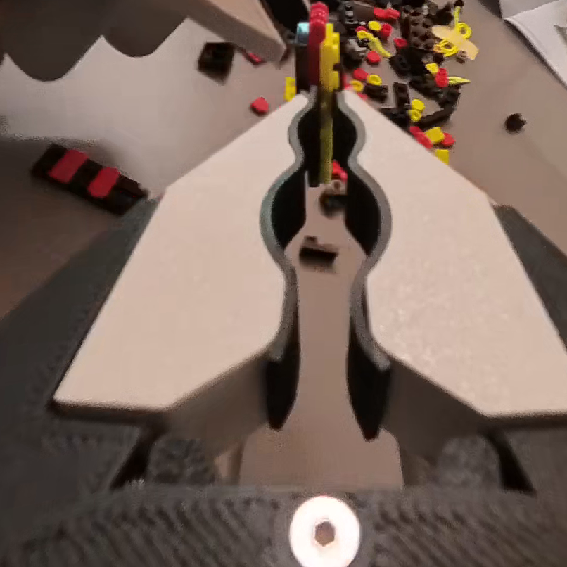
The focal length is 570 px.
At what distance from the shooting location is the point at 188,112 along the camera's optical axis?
26.8 cm

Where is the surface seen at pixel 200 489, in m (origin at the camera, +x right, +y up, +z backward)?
(-0.007, -0.018, -0.061)

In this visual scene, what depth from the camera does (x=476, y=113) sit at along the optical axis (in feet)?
1.059

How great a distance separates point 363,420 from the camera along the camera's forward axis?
87 millimetres

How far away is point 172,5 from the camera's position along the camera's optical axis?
0.413ft

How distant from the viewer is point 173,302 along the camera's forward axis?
81 millimetres

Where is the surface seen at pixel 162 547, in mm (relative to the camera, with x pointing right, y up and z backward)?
(-10, -21, -57)

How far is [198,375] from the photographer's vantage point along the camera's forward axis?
0.240 feet

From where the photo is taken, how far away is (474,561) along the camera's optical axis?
54mm

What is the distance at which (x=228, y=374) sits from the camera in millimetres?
73

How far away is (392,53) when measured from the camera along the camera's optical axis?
324 mm
